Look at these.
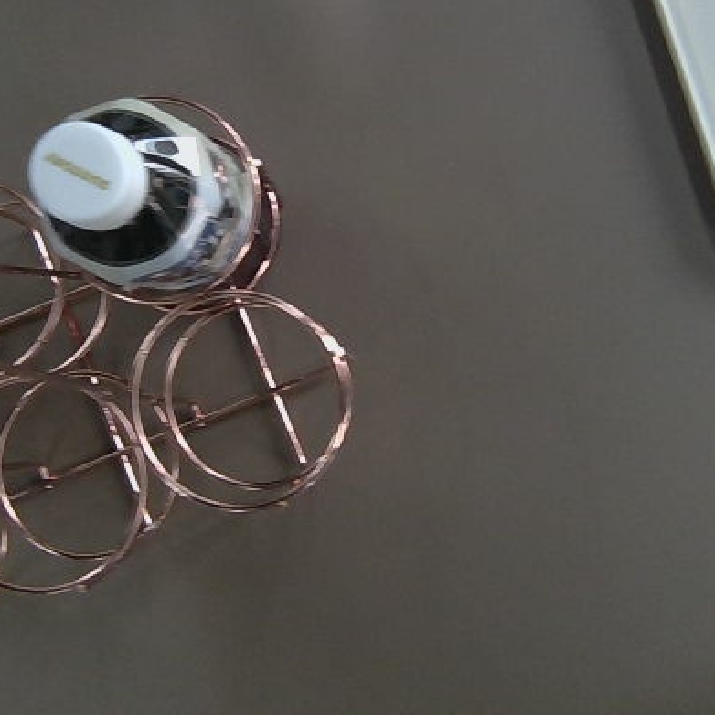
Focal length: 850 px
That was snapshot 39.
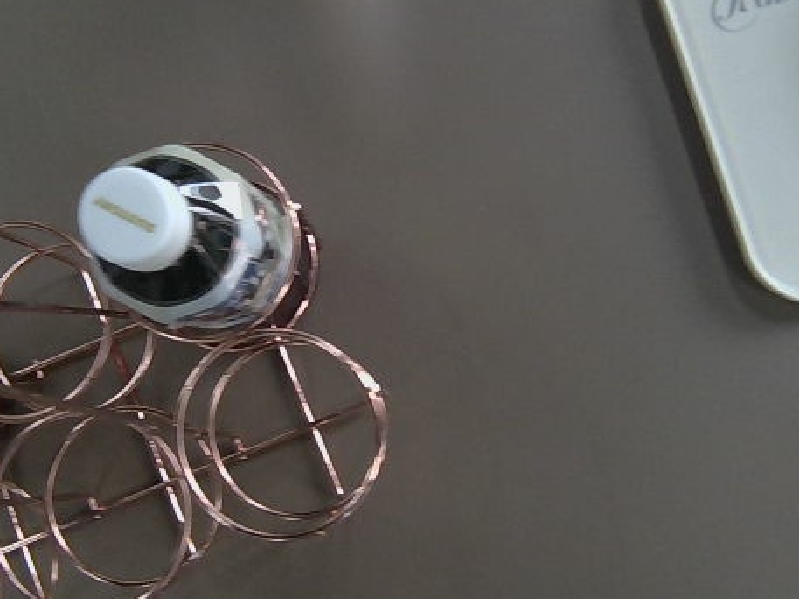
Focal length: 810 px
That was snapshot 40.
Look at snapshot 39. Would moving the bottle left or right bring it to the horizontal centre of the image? right
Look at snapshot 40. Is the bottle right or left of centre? left
